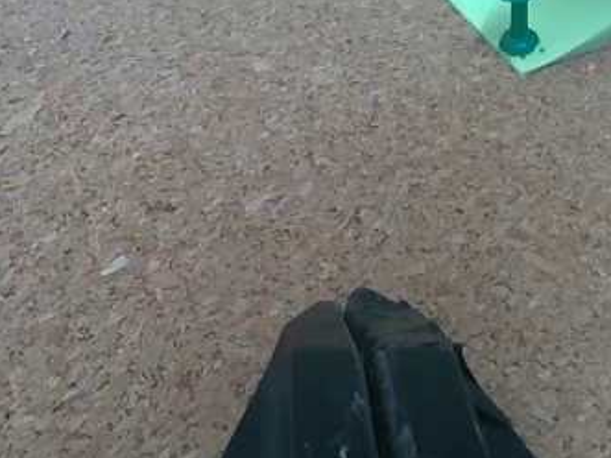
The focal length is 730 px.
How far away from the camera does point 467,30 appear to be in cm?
15.0

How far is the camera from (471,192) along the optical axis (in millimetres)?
122

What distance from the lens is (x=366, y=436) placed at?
6.7 centimetres

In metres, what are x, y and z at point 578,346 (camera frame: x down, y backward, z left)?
(0.017, -0.103, -0.039)

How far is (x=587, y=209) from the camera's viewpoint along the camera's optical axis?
12.0 cm

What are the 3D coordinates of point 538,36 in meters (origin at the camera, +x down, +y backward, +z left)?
(-0.039, -0.149, -0.047)

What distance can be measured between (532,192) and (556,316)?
0.080ft

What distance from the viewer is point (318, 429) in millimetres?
68

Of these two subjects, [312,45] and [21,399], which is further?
[312,45]

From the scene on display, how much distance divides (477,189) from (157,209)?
0.053 meters

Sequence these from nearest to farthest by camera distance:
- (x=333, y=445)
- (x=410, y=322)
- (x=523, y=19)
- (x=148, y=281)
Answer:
(x=333, y=445)
(x=410, y=322)
(x=148, y=281)
(x=523, y=19)

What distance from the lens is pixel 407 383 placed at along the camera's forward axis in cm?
7.4

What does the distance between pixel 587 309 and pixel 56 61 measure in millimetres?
108

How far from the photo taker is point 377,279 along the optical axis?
0.110 m

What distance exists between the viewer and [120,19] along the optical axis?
153mm

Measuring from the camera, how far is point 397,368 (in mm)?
77

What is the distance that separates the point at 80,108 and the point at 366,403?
0.089 metres

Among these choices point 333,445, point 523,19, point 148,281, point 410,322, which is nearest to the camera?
point 333,445

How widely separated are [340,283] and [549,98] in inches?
2.30

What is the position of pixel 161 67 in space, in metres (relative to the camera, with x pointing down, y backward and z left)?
(-0.032, -0.143, 0.028)

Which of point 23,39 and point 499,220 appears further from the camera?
point 23,39

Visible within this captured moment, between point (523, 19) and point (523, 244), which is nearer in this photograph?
point (523, 244)
